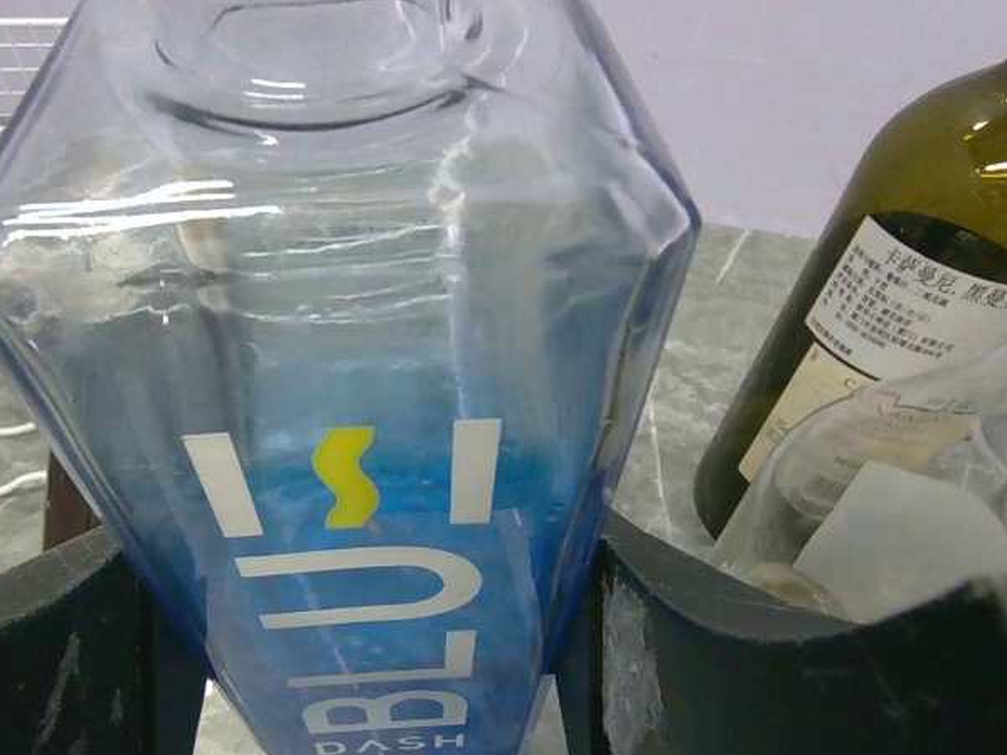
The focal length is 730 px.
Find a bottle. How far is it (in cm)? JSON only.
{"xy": [975, 213], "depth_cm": 19.9}
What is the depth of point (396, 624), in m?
0.096
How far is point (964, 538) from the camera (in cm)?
23.6
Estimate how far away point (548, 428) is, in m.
0.071
